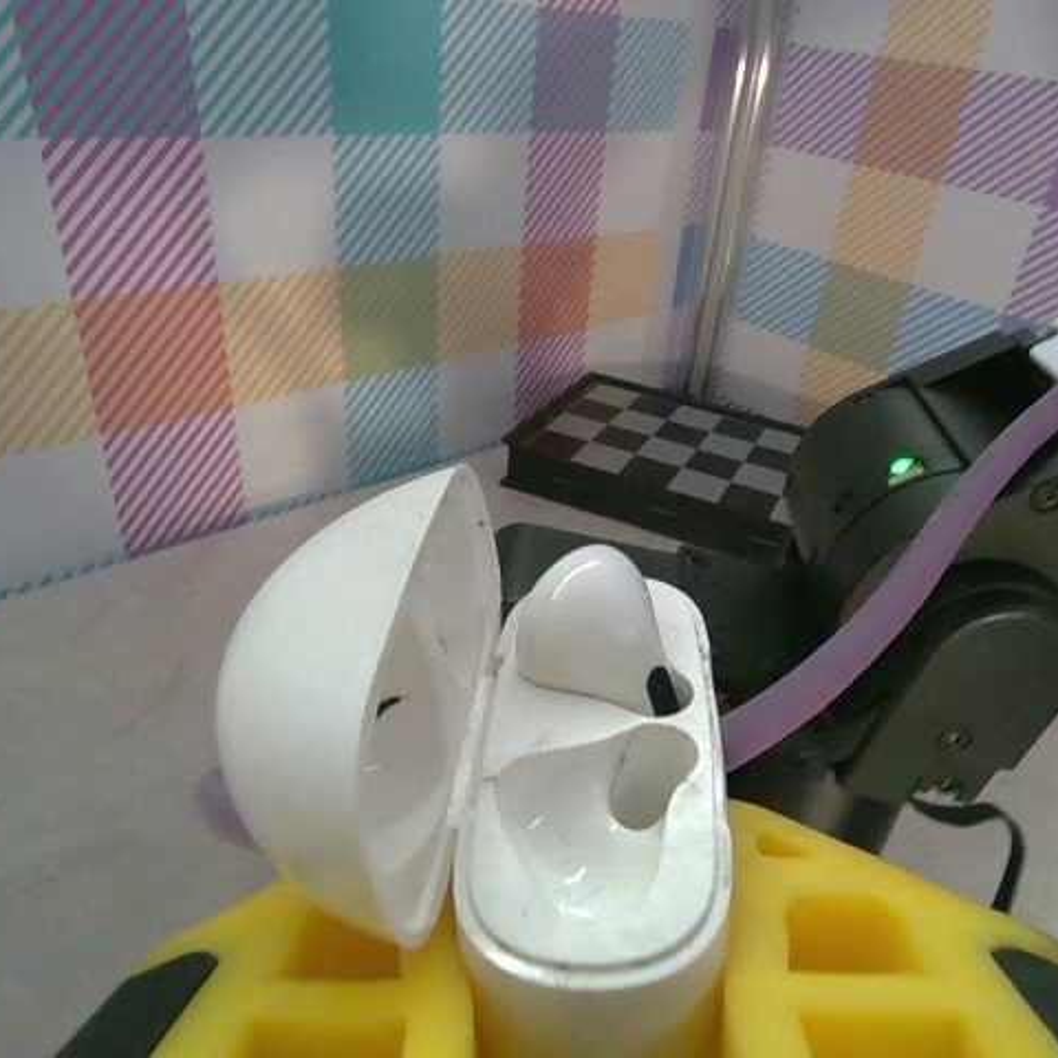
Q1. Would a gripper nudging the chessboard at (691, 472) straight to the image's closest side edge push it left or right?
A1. right

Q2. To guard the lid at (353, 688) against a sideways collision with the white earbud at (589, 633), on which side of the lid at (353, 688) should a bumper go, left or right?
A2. right

